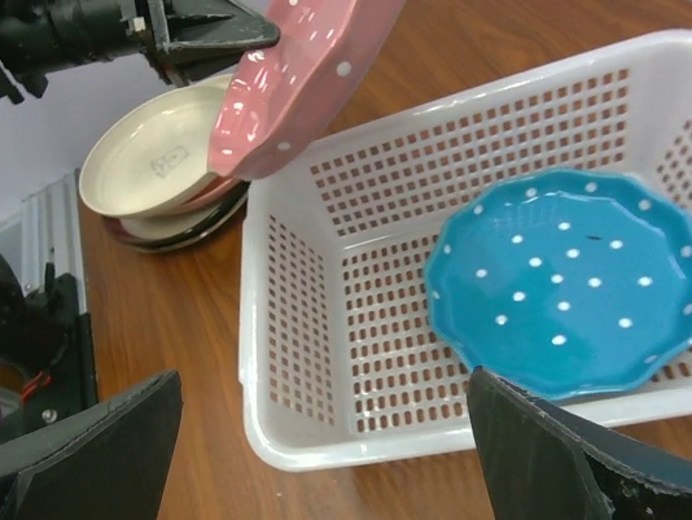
Work out how far the gripper fingertips are from the plastic bin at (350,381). Round it.
Answer: about 27cm
Forward gap along the gripper's axis between gripper tips and the blue plate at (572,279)? Round it.
Answer: about 19cm
